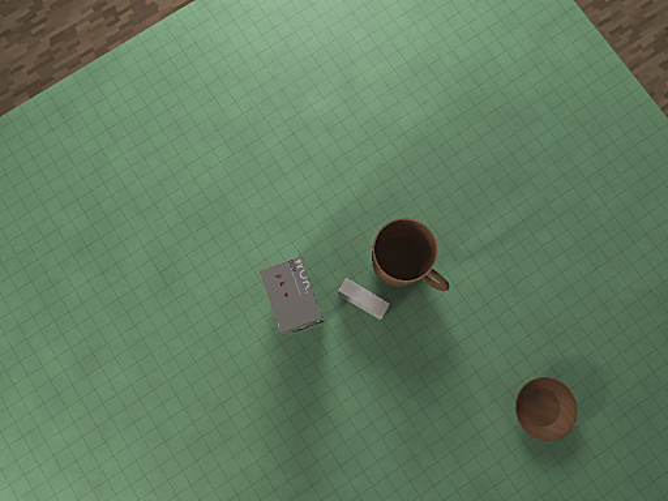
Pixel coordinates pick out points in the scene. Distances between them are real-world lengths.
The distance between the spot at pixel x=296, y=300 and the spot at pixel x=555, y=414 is 16.8 inches.
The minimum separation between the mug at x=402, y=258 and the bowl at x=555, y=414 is 7.0 inches.
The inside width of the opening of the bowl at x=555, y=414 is 3.3 inches.
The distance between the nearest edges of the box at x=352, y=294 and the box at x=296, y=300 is 1.3 inches.
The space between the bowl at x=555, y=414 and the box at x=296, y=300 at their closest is 11.6 inches.
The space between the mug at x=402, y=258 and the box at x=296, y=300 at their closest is 3.6 inches.
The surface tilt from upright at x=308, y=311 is 90 deg.
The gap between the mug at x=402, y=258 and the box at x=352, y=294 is 1.0 inches.
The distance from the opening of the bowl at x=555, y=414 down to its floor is 0.8 inches.
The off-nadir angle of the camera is 10 deg.
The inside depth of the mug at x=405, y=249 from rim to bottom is 4.2 inches.
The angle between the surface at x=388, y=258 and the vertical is 90 deg.
